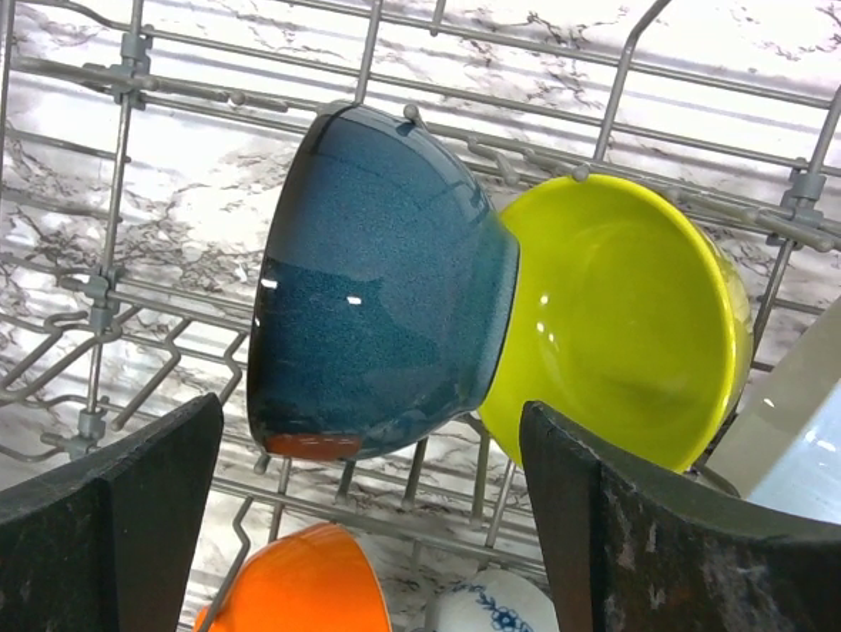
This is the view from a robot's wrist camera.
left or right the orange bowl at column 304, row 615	Left.
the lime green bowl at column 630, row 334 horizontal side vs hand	Right.
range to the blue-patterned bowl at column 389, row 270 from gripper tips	4 cm.
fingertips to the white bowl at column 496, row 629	13 cm.
